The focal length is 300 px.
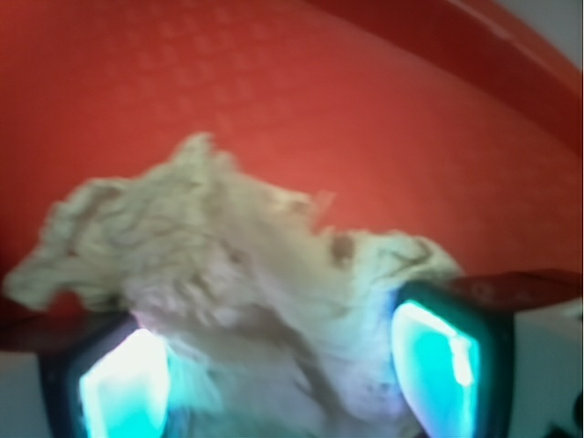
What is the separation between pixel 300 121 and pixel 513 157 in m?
0.070

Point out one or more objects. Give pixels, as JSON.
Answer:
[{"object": "white paper", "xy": [227, 265]}]

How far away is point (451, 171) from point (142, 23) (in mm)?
112

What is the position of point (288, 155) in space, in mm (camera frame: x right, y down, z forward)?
(4, -21, 93)

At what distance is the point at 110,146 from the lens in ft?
0.301

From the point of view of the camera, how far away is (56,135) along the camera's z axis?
0.297 ft

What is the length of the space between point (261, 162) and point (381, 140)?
0.038 metres

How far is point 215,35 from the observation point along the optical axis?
9.6cm

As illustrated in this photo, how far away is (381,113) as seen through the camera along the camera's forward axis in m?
0.094

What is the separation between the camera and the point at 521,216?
3.55 inches

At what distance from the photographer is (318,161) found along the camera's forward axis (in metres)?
0.093

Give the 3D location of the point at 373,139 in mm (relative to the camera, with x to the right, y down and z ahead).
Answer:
(30, -26, 93)

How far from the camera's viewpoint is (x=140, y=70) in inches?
3.74

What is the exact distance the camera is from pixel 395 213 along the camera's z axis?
9.1 centimetres
